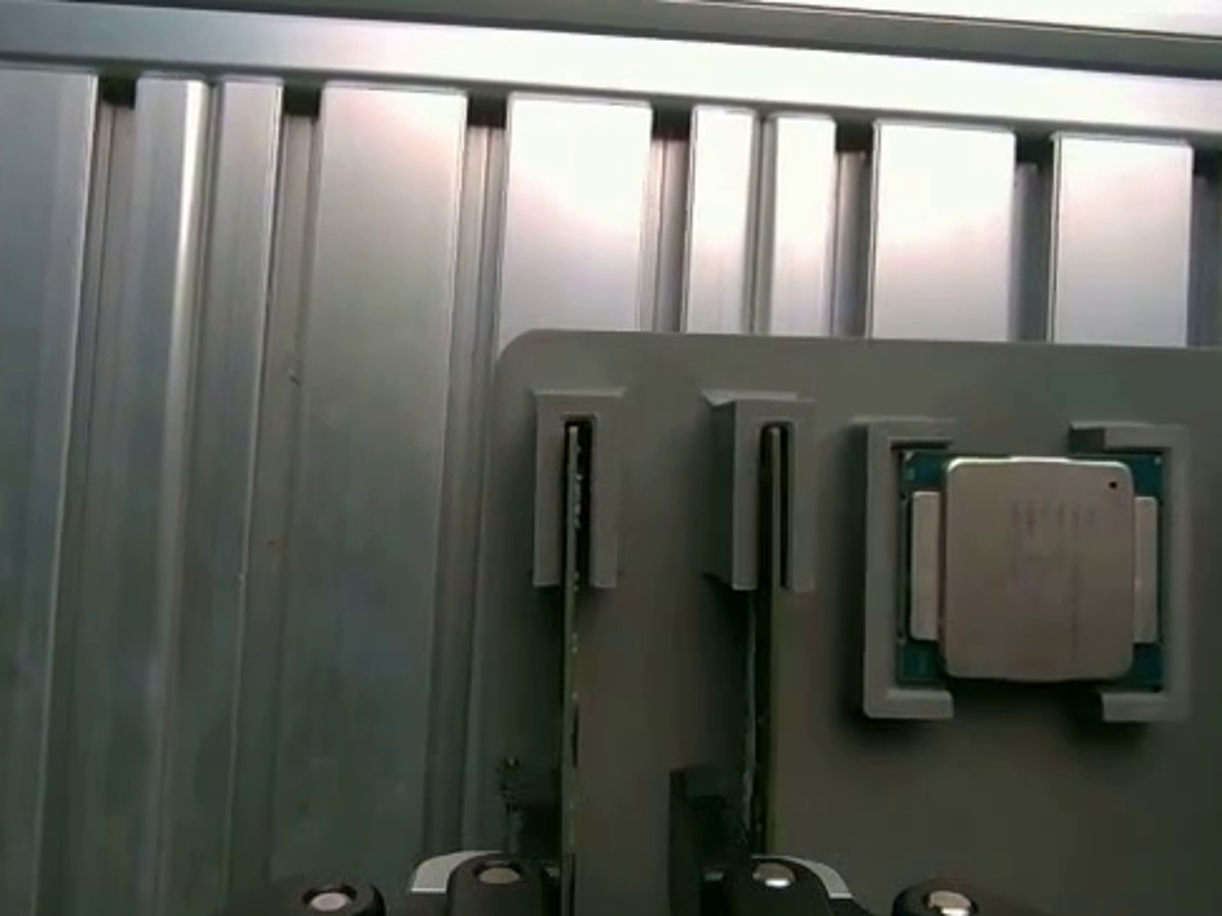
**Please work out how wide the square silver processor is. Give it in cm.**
Looks like 3.7 centimeters.

